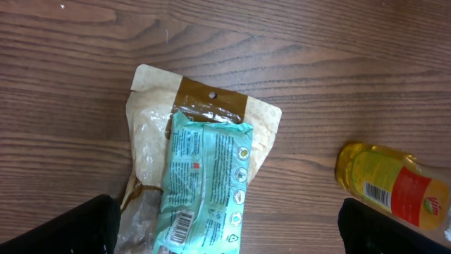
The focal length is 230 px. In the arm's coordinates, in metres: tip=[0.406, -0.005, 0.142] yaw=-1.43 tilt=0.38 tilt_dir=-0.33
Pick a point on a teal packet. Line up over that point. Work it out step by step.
Teal packet: at (208, 152)
Spot straight below the gripper: (203, 151)
Error right in the picture ≈ 0.004 m
Error up in the picture ≈ -0.001 m
Picture right, in the arm's axes = (cos(yaw), sin(yaw)) = (cos(-1.43), sin(-1.43)) = (0.140, -0.990)
Picture up, in the arm's axes = (-sin(yaw), cos(yaw)) = (0.990, 0.140)
Move = error right × picture right + error up × picture up = 0.004 × (0.140, -0.990) + (-0.001) × (0.990, 0.140) = (0.000, -0.004) m
Target = tip + move = (0.406, -0.005) + (0.000, -0.004) = (0.406, -0.009) m
Distance to move = √(0.000² + (-0.004)²) = 0.004 m
Lined up already (within 0.02 m)? 0.004 < 0.02, so yes
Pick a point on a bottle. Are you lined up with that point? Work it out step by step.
Bottle: at (398, 185)
Spot straight below the gripper: (203, 151)
Error right in the picture ≈ 0.176 m
Error up in the picture ≈ -0.033 m
Picture right, in the arm's axes = (cos(yaw), sin(yaw)) = (cos(-1.43), sin(-1.43)) = (0.140, -0.990)
Picture up, in the arm's axes = (-sin(yaw), cos(yaw)) = (0.990, 0.140)
Move = error right × picture right + error up × picture up = 0.176 × (0.140, -0.990) + (-0.033) × (0.990, 0.140) = (-0.008, -0.179) m
Target = tip + move = (0.406, -0.005) + (-0.008, -0.179) = (0.398, -0.184) m
Distance to move = √((-0.008)² + (-0.179)²) = 0.179 m
Lined up (within 0.02 m)? 0.179 ≥ 0.02, so no
